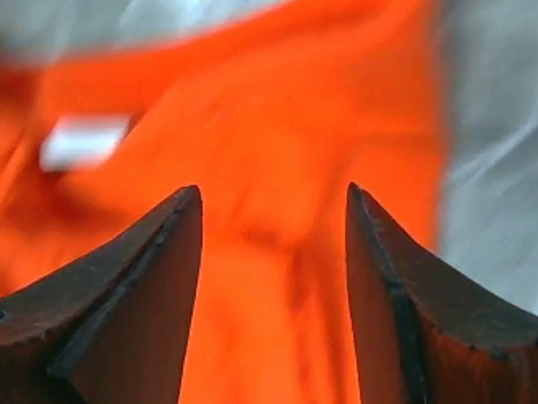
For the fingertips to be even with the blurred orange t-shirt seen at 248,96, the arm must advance 2.0 in.
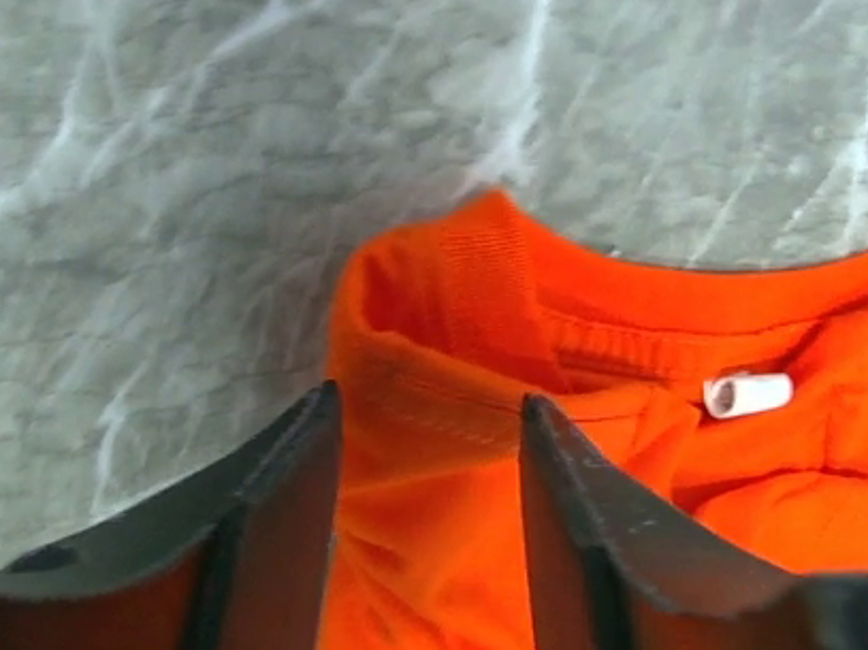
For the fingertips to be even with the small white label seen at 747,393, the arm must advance 1.6 in.
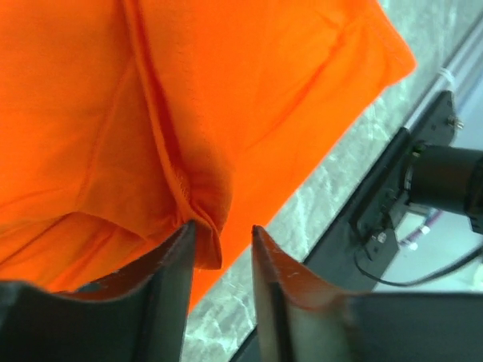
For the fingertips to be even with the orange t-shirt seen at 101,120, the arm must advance 1.0 in.
